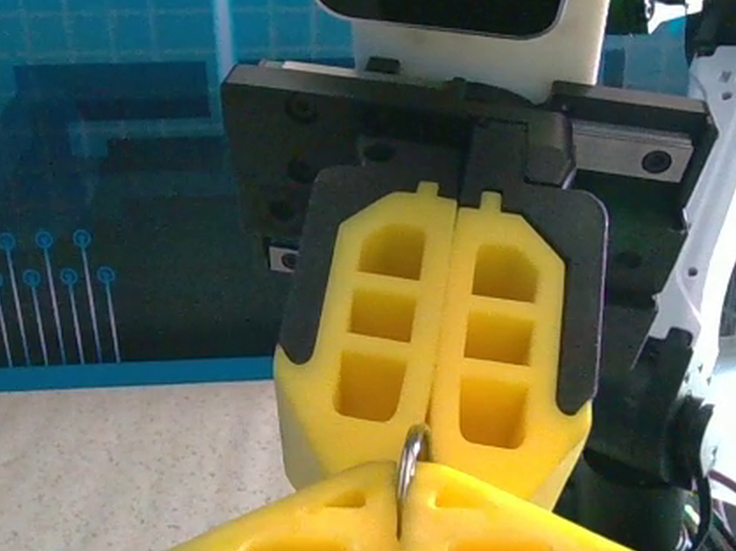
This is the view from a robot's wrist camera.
Which one is closer up, point (629, 134) or point (118, 379)? Point (629, 134) is closer to the camera.
Is point (547, 290) nearer the camera than point (508, 534) is? (yes/no) No
Camera-to-point (41, 278) range? It's about 69.1 centimetres away.
Say the depth of point (699, 78). Depth: 40.4 centimetres.
Find the depth of point (7, 330). Looks like 70.9 centimetres.
Please determine how far apart point (41, 278) and point (508, 534) are. I get 70.7 centimetres.
